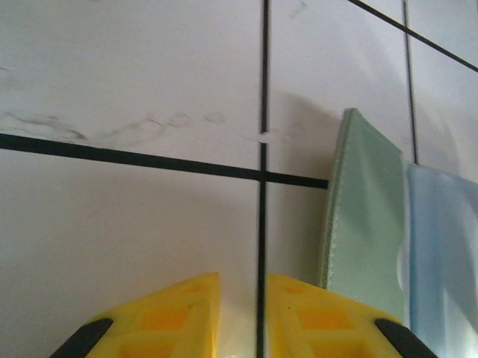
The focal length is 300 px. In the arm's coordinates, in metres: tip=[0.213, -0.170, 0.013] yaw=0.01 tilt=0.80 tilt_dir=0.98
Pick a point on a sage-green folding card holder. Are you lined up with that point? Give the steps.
Sage-green folding card holder: at (364, 229)
Where the gripper would land, going straight down: (232, 285)
Offset right in the picture: about 0.040 m
Offset up in the picture: about 0.018 m
Picture right, in the arm's axes = (cos(yaw), sin(yaw)) = (cos(0.01), sin(0.01)) = (1.000, 0.010)
Picture up, in the arm's axes = (-sin(yaw), cos(yaw)) = (-0.010, 1.000)
Move = offset right * picture right + offset up * picture up = 0.040 * (1.000, 0.010) + 0.018 * (-0.010, 1.000) = (0.040, 0.018) m
New position = tip + move = (0.213, -0.170) + (0.040, 0.018) = (0.253, -0.152) m
Distance to move = sqrt(0.040^2 + 0.018^2) = 0.044 m
Lined up (within 0.02 m)? 0.044 >= 0.02, so no
